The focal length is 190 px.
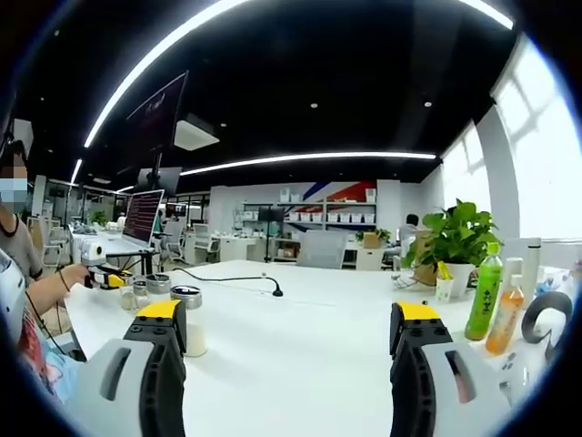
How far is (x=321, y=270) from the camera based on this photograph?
3.559ft

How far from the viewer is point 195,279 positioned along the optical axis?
2.303 ft

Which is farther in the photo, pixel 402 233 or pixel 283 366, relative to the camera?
pixel 402 233

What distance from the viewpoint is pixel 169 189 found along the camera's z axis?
175.8 centimetres

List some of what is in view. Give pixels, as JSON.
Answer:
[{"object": "black cable", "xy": [232, 279]}, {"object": "plant", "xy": [455, 242]}]

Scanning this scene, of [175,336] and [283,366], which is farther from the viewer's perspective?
[283,366]

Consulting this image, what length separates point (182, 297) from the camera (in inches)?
9.51

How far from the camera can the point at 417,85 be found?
4.889 feet

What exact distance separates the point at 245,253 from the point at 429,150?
4.426 metres

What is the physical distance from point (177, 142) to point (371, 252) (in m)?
3.957

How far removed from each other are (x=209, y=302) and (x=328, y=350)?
1.210 ft

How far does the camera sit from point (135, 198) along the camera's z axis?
736mm

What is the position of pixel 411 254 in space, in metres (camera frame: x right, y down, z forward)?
(0.473, 0.141, 0.624)

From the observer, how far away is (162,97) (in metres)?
0.577

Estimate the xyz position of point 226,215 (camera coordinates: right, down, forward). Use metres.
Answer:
(-1.920, -0.081, 5.691)

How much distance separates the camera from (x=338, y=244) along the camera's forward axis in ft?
5.038

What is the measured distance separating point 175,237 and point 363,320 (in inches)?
114.13

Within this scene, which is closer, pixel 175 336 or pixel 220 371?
pixel 175 336
